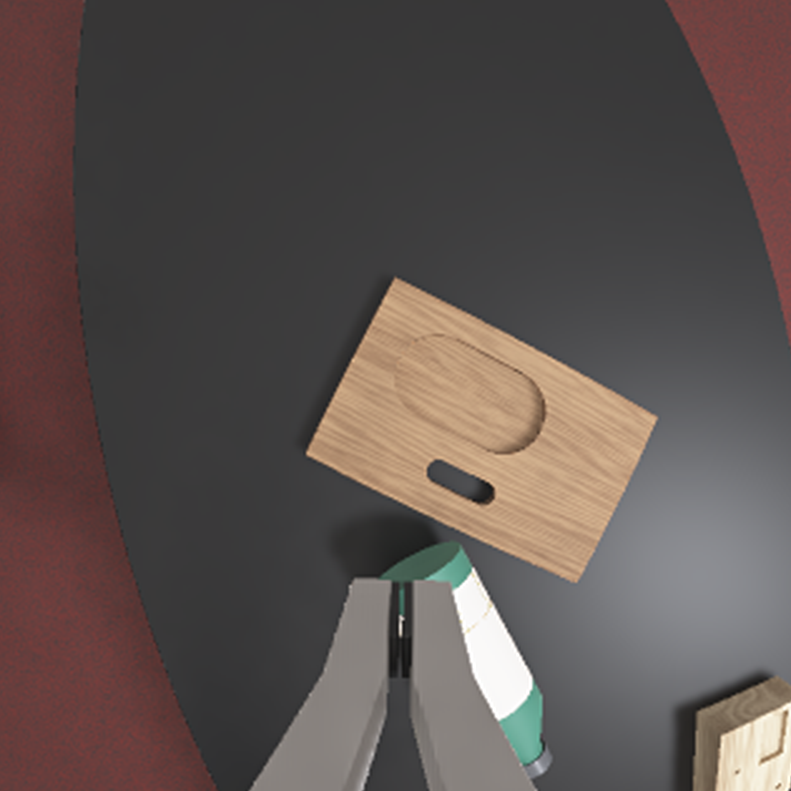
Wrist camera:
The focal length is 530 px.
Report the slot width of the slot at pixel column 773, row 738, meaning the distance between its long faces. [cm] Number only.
2.6
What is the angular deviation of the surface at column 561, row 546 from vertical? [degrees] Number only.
90
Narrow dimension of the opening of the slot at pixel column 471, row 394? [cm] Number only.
5.3
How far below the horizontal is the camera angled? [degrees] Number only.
89
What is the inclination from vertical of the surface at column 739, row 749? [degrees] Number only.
90
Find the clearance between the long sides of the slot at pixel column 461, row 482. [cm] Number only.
1.5
